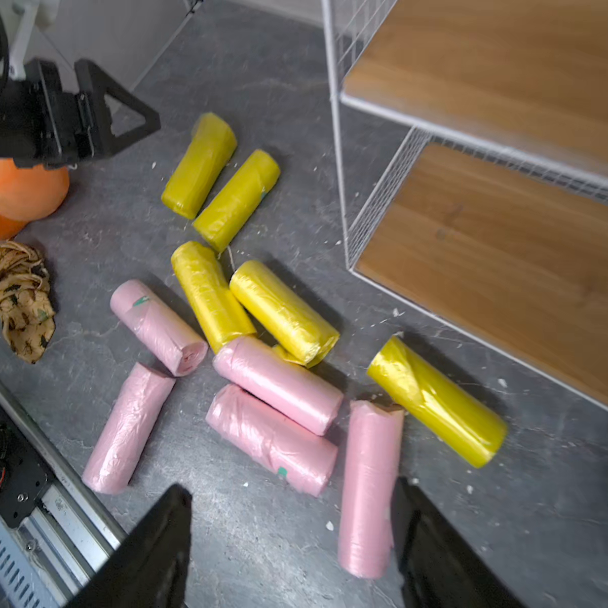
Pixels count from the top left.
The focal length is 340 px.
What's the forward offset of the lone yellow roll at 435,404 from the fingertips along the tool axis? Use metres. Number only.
0.186

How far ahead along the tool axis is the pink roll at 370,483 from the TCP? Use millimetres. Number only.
152

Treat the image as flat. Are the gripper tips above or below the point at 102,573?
above

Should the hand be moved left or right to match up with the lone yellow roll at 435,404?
right

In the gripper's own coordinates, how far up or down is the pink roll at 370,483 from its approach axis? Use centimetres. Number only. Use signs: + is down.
19.2

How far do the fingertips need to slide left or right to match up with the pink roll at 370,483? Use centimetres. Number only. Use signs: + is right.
6.6

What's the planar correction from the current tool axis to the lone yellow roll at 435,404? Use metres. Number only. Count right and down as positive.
(0.128, 0.133)

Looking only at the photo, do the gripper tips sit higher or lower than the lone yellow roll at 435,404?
lower

